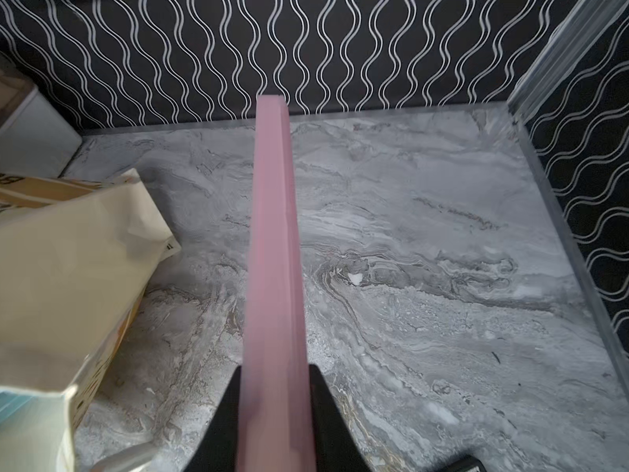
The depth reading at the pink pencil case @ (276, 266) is 0.094 metres.
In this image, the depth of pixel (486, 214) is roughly 0.460 metres.
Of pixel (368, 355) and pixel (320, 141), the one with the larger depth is pixel (320, 141).
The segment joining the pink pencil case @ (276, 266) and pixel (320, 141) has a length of 0.470 metres.
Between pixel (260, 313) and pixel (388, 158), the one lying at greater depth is pixel (388, 158).
